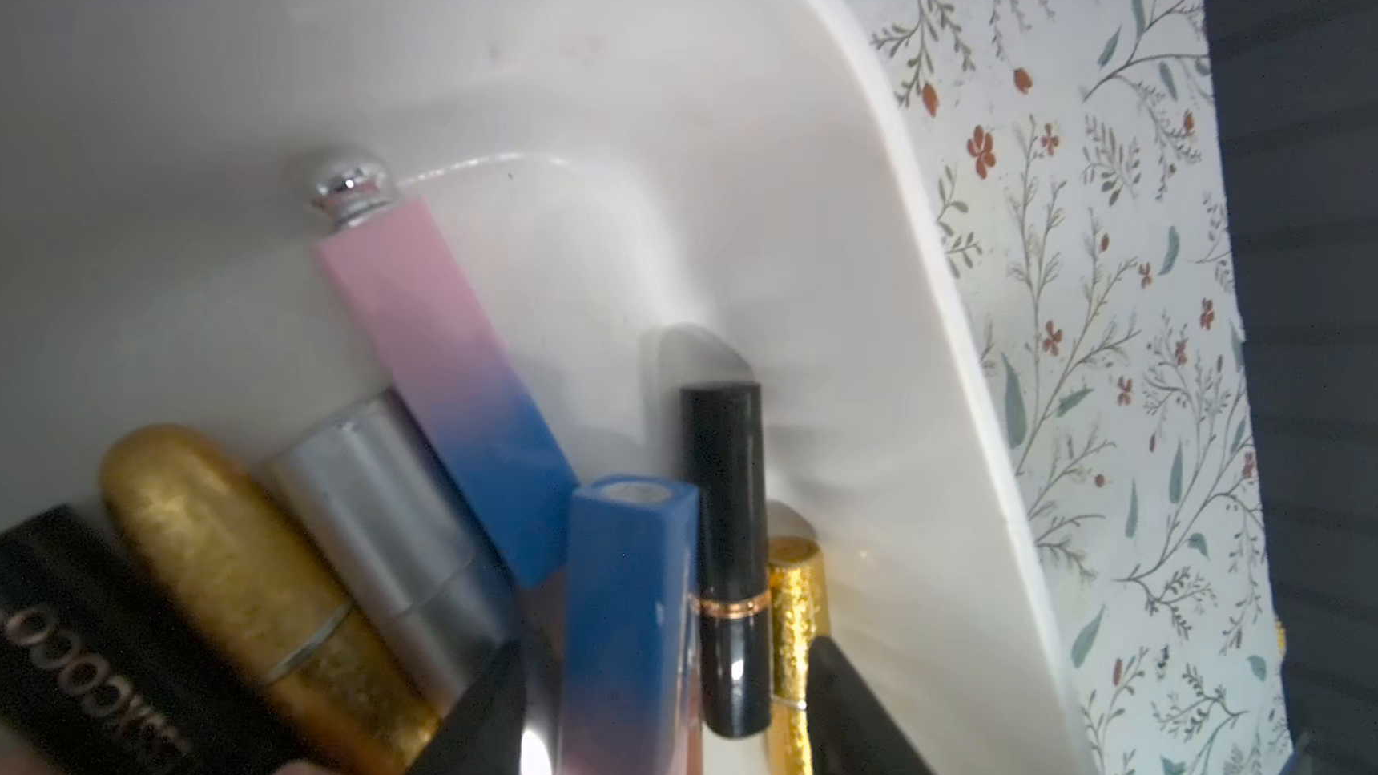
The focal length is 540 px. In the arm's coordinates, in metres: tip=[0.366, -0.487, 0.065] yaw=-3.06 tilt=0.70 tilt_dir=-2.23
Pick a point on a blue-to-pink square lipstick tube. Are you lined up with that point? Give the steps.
Blue-to-pink square lipstick tube: pixel (624, 595)
Spot straight below the gripper: (661, 665)
Gap right in the image ≈ -0.010 m
Gap up in the image ≈ 0.014 m
Image right, in the arm's axes = (cos(yaw), sin(yaw)) = (cos(-3.06), sin(-3.06)) = (-0.997, -0.082)
Image up, in the arm's axes = (-sin(yaw), cos(yaw)) = (0.082, -0.997)
Move = gap right × image right + gap up × image up = -0.010 × (-0.997, -0.082) + 0.014 × (0.082, -0.997) = (0.011, -0.013) m
Goal = tip + move = (0.366, -0.487) + (0.011, -0.013) = (0.377, -0.500) m
Length of the move = √(0.011² + (-0.013)²) = 0.017 m
Lined up (within 0.02 m)? 0.017 < 0.02, so yes
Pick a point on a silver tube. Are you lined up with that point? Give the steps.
Silver tube: pixel (392, 530)
Spot straight below the gripper: (661, 665)
Gap right in the image ≈ -0.042 m
Gap up in the image ≈ 0.024 m
Image right, in the arm's axes = (cos(yaw), sin(yaw)) = (cos(-3.06), sin(-3.06)) = (-0.997, -0.082)
Image up, in the arm's axes = (-sin(yaw), cos(yaw)) = (0.082, -0.997)
Move = gap right × image right + gap up × image up = -0.042 × (-0.997, -0.082) + 0.024 × (0.082, -0.997) = (0.044, -0.020) m
Goal = tip + move = (0.366, -0.487) + (0.044, -0.020) = (0.410, -0.507) m
Length of the move = √(0.044² + (-0.020)²) = 0.048 m
Lined up (within 0.02 m)? 0.048 ≥ 0.02, so no
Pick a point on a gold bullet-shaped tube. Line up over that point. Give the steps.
Gold bullet-shaped tube: pixel (226, 546)
Spot straight below the gripper: (661, 665)
Gap right in the image ≈ -0.065 m
Gap up in the image ≈ 0.023 m
Image right, in the arm's axes = (cos(yaw), sin(yaw)) = (cos(-3.06), sin(-3.06)) = (-0.997, -0.082)
Image up, in the arm's axes = (-sin(yaw), cos(yaw)) = (0.082, -0.997)
Move = gap right × image right + gap up × image up = -0.065 × (-0.997, -0.082) + 0.023 × (0.082, -0.997) = (0.067, -0.018) m
Goal = tip + move = (0.366, -0.487) + (0.067, -0.018) = (0.433, -0.505) m
Length of the move = √(0.067² + (-0.018)²) = 0.069 m
Lined up already (within 0.02 m)? 0.069 ≥ 0.02, so no
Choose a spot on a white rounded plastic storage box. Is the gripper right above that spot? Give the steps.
White rounded plastic storage box: pixel (924, 229)
Spot straight below the gripper: (661, 665)
Gap right in the image ≈ 0.028 m
Gap up in the image ≈ 0.068 m
Image right, in the arm's axes = (cos(yaw), sin(yaw)) = (cos(-3.06), sin(-3.06)) = (-0.997, -0.082)
Image up, in the arm's axes = (-sin(yaw), cos(yaw)) = (0.082, -0.997)
Move = gap right × image right + gap up × image up = 0.028 × (-0.997, -0.082) + 0.068 × (0.082, -0.997) = (-0.022, -0.070) m
Goal = tip + move = (0.366, -0.487) + (-0.022, -0.070) = (0.344, -0.557) m
Length of the move = √((-0.022)² + (-0.070)²) = 0.073 m
Lined up (within 0.02 m)? 0.073 ≥ 0.02, so no
